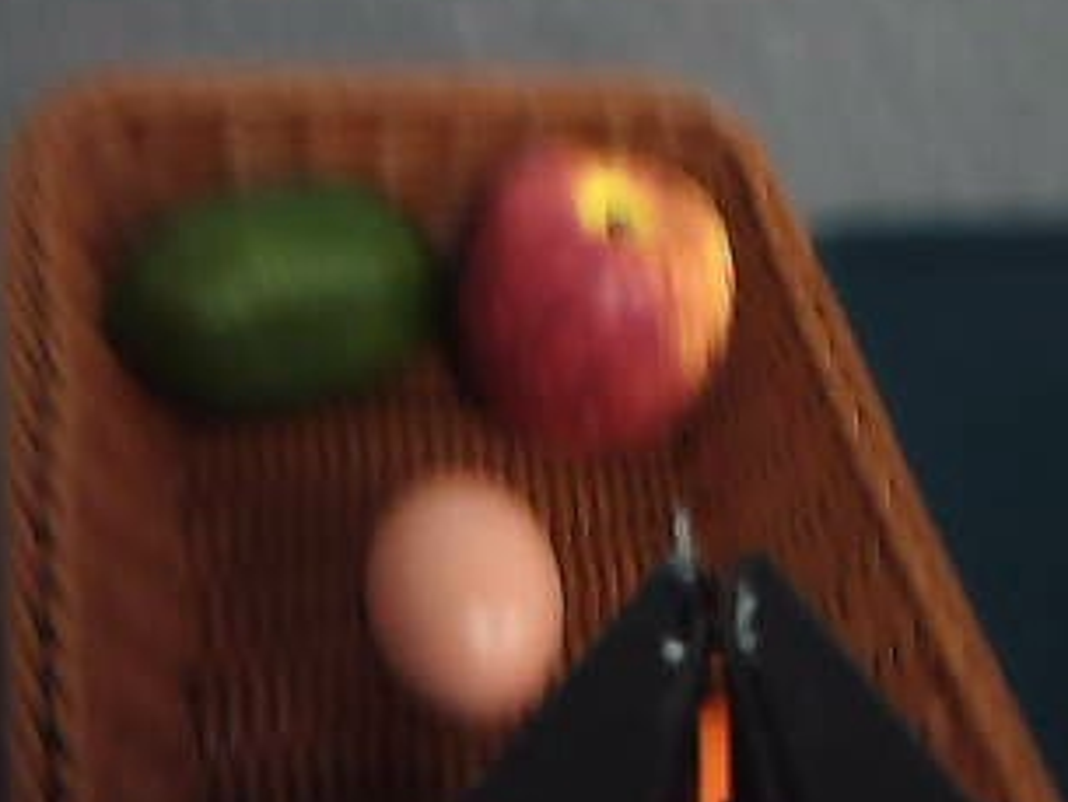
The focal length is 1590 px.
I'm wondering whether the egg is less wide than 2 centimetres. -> no
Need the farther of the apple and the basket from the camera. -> the apple
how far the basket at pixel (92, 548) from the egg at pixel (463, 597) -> roughly 7.6 centimetres
